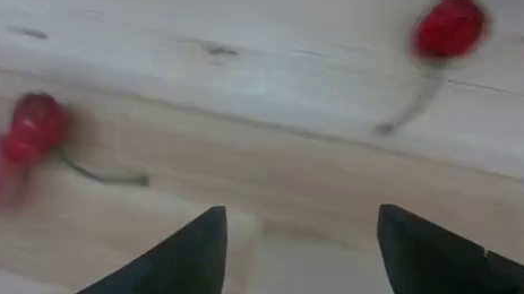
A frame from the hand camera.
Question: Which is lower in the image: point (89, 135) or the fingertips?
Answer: The fingertips.

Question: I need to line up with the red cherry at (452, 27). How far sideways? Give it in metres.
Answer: Right by 0.053 metres.

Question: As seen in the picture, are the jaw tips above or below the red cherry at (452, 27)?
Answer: Below.

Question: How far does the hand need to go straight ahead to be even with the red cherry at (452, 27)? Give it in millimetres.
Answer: Roughly 39 millimetres.

